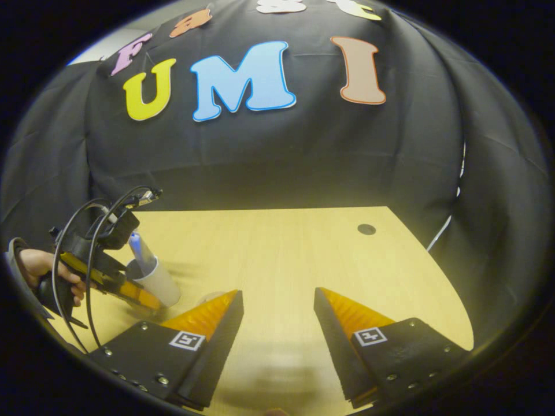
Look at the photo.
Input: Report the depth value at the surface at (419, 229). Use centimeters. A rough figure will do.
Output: 52 centimeters
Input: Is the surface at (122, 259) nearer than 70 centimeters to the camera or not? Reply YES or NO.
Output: YES
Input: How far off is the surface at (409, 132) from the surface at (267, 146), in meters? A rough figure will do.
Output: 0.44 meters
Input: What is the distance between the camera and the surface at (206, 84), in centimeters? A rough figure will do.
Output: 46 centimeters
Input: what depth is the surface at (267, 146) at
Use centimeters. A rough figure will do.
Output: 52 centimeters
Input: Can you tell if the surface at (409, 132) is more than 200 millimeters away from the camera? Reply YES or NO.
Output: YES
